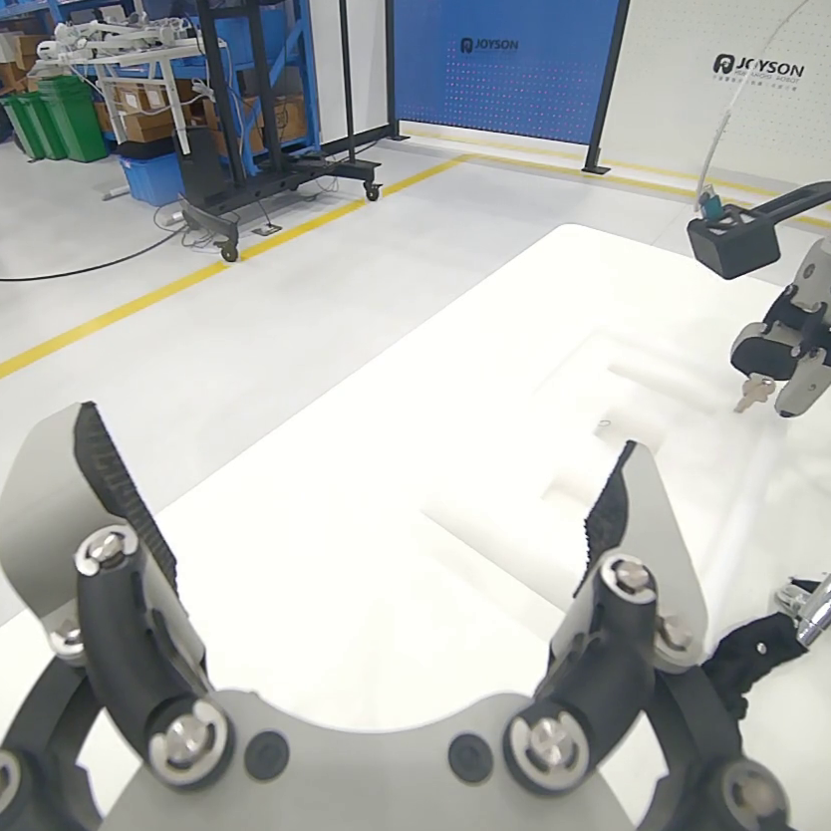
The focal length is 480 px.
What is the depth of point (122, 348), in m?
1.660
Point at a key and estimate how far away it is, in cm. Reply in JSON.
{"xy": [756, 389], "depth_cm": 38.1}
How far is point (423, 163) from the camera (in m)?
3.139
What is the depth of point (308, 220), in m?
2.444
